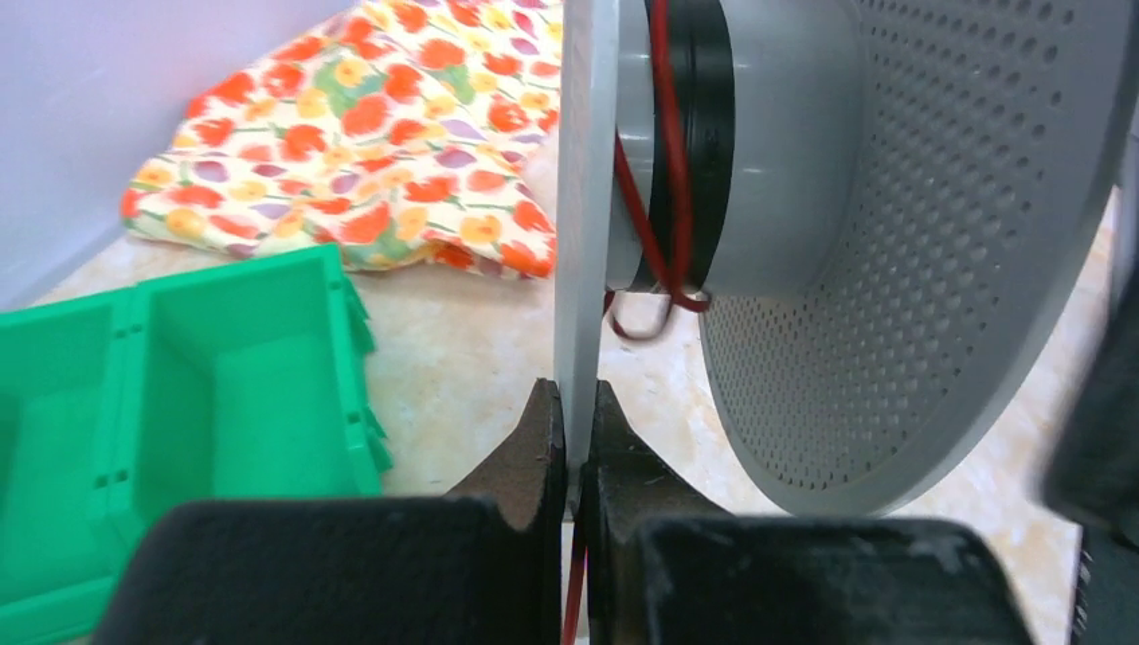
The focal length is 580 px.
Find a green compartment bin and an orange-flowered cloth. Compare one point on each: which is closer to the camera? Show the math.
Green compartment bin: pixel (247, 419), depth ≈ 38.1 cm
Orange-flowered cloth: pixel (353, 147), depth ≈ 48.3 cm
Compare the depths: 38.1 < 48.3
Answer: green compartment bin
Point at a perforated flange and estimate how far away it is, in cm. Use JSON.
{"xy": [868, 370], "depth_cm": 12.0}
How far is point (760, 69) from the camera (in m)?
0.12
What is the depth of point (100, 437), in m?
0.29
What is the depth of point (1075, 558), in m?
0.35
